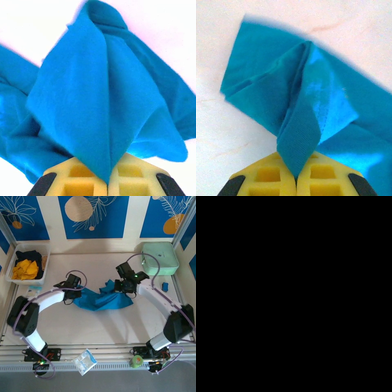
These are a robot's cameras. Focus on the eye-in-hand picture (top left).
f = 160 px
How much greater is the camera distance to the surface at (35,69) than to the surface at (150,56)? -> approximately 5.6 centimeters
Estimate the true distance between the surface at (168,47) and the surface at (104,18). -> approximately 10.0 centimeters
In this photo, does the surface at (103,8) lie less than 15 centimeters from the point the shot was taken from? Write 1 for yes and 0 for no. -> 0
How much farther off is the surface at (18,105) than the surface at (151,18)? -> approximately 3.7 centimeters
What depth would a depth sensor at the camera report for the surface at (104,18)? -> approximately 22.8 centimeters
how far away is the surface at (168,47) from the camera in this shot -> approximately 22.0 centimeters
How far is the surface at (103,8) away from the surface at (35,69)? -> approximately 14.5 centimeters
